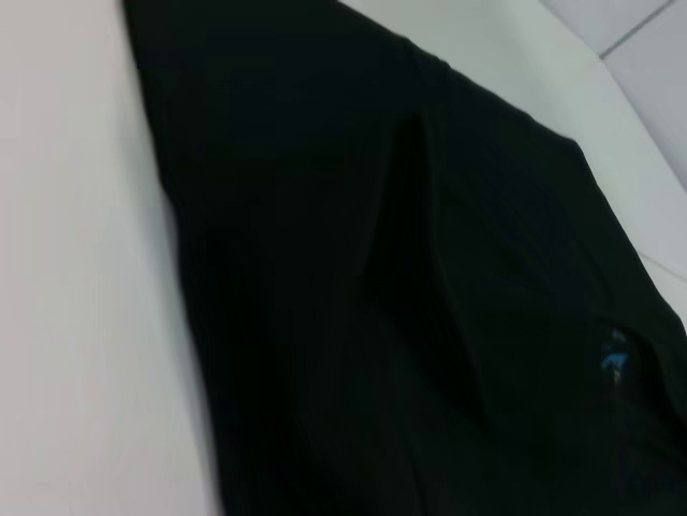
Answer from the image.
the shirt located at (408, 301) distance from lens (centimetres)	30
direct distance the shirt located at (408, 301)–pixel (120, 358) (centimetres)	15
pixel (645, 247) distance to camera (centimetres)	66
